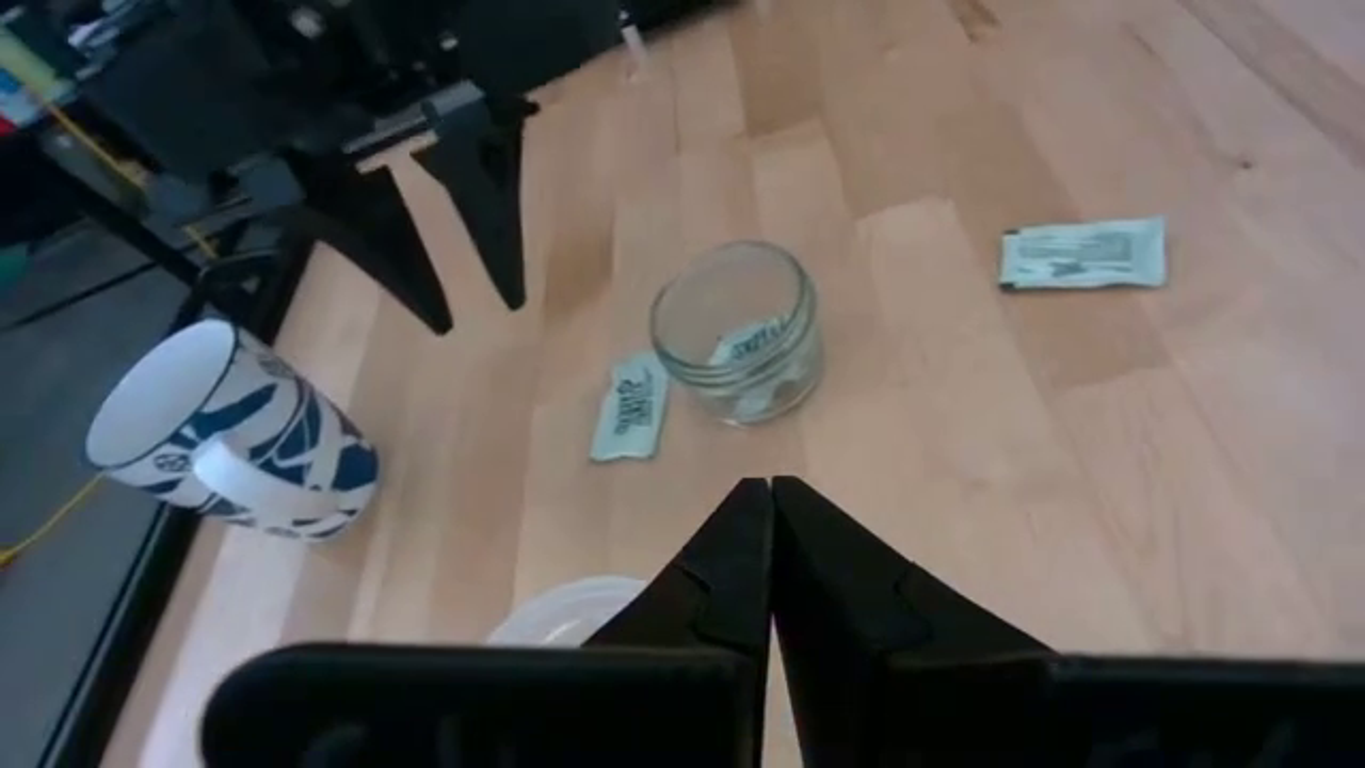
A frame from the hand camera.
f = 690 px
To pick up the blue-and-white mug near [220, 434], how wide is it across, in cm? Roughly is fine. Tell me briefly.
Side to side, the width of the blue-and-white mug near [220, 434] is about 8 cm.
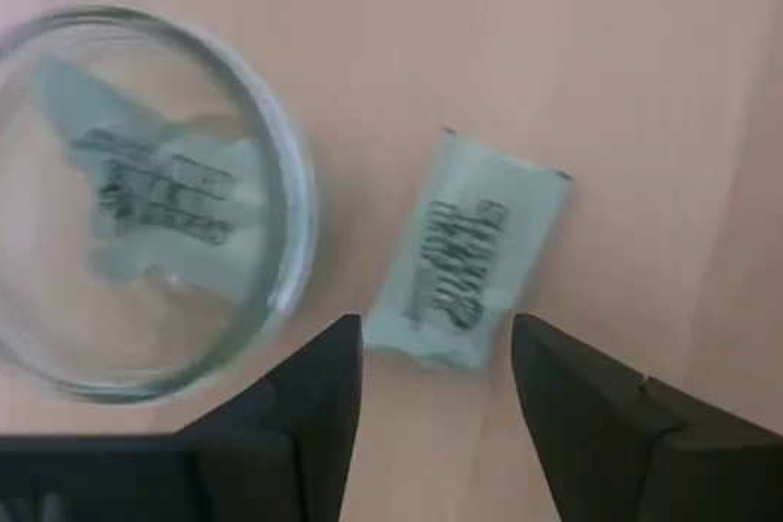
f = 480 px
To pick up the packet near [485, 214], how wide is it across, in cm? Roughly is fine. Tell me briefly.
Side to side, the width of the packet near [485, 214] is about 3 cm.
